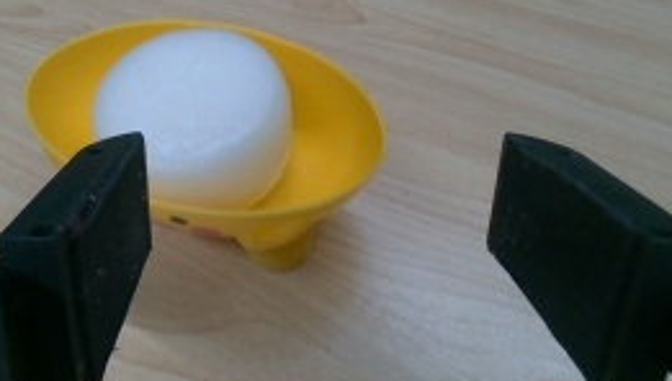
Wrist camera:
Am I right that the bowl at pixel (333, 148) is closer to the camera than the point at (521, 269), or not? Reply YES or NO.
NO
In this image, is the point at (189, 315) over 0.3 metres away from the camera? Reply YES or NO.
NO
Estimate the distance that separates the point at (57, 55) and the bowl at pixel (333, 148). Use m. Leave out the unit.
0.107
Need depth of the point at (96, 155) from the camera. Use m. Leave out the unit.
0.089
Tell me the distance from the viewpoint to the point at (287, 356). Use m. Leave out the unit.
0.196
